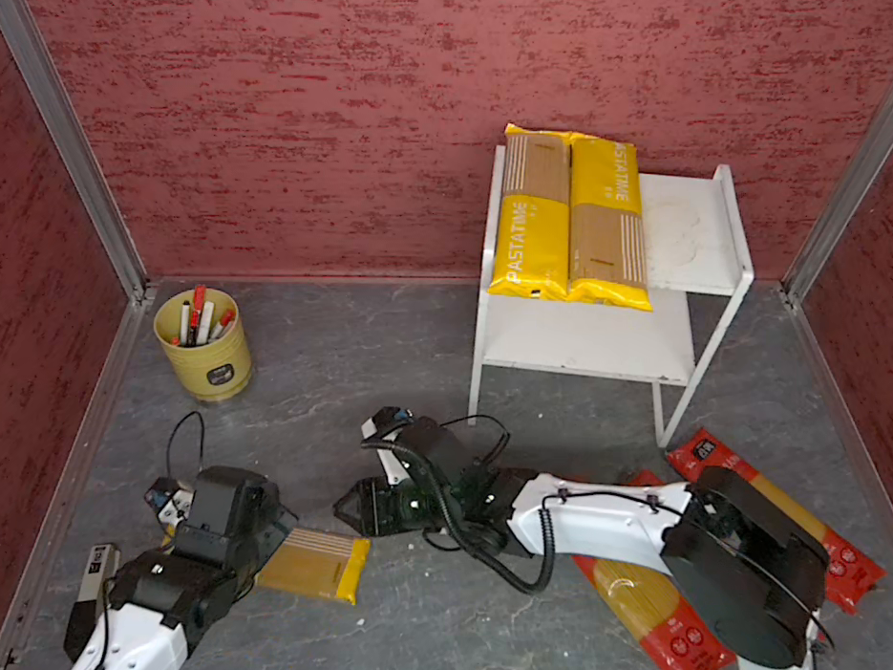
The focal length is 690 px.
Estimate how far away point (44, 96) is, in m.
0.961
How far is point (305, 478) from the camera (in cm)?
99.4
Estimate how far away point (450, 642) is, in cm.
84.8
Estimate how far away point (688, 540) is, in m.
0.502
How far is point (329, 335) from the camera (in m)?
1.165
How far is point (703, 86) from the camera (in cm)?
97.5
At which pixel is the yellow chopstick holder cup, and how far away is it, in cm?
(201, 333), 102.2 cm
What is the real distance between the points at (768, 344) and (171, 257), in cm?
104.7
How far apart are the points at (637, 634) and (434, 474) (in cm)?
35.9
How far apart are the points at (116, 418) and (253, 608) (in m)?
0.386
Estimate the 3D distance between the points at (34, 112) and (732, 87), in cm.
98.3
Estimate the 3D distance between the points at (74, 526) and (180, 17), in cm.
69.4
